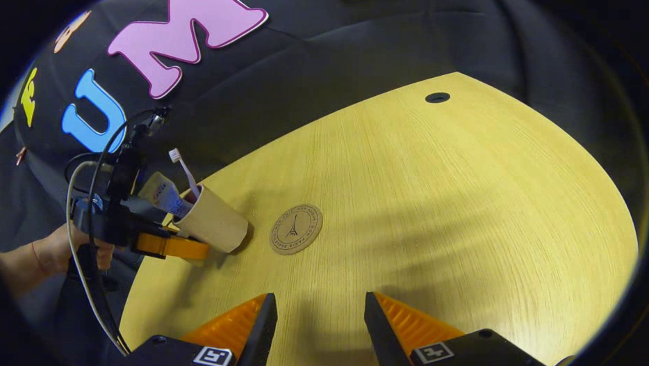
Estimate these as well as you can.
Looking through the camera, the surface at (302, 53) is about 41.6 centimetres away.
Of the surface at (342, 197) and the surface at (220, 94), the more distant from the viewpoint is the surface at (220, 94).
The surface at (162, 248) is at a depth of 22.8 centimetres.
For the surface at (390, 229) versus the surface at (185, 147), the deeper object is the surface at (185, 147).
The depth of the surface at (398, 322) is 9.7 centimetres.
